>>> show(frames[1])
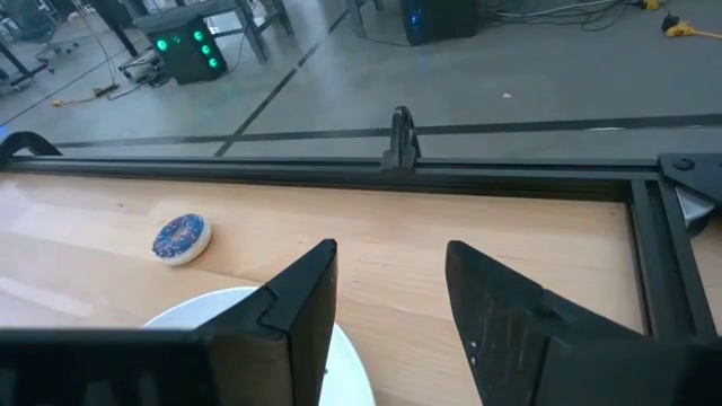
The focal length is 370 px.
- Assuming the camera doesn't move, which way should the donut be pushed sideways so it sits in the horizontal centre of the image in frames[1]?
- Right.
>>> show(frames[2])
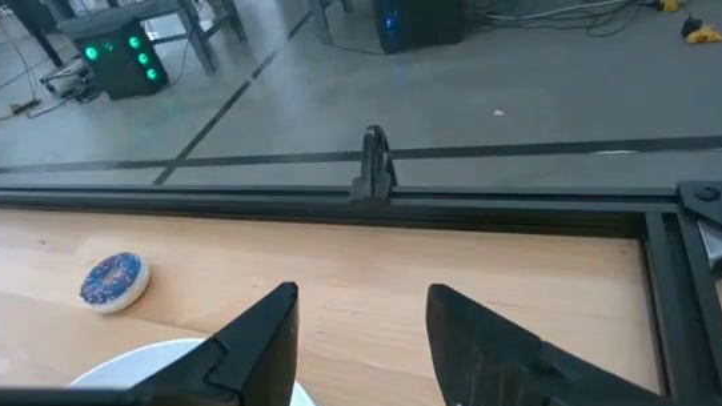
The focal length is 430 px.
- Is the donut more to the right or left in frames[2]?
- Left.
